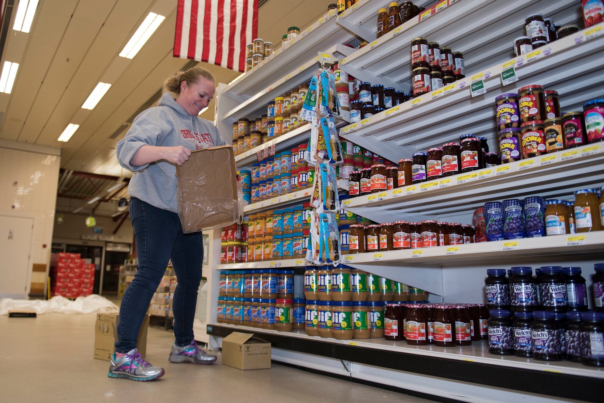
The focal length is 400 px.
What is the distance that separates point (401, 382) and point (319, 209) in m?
1.09

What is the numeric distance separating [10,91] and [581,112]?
10.6 meters

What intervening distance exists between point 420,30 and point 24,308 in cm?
892

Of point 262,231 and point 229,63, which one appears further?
point 229,63

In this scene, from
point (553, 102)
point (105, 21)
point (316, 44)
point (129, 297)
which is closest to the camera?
point (553, 102)

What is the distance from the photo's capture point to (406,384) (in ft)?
6.96

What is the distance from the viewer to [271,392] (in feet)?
6.70

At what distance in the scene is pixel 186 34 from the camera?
4.28 metres

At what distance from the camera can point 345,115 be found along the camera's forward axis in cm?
265

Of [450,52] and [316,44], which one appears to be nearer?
[450,52]

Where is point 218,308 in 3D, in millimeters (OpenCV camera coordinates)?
(-768, 977, 3658)

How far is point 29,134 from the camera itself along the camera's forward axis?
11219mm

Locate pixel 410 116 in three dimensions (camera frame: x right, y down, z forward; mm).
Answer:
(639, -501, 2355)

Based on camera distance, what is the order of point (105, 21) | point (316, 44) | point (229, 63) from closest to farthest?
point (316, 44)
point (229, 63)
point (105, 21)

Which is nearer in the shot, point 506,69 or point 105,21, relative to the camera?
point 506,69

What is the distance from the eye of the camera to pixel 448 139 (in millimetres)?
2807

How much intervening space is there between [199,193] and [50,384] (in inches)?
49.1

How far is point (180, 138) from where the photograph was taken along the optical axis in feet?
8.22

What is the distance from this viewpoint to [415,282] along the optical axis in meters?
2.73

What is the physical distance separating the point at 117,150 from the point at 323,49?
1.82 m

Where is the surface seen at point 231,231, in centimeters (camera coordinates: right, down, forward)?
(-64, 28, 362)

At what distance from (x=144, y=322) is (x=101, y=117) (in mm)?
8840

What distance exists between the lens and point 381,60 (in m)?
2.71
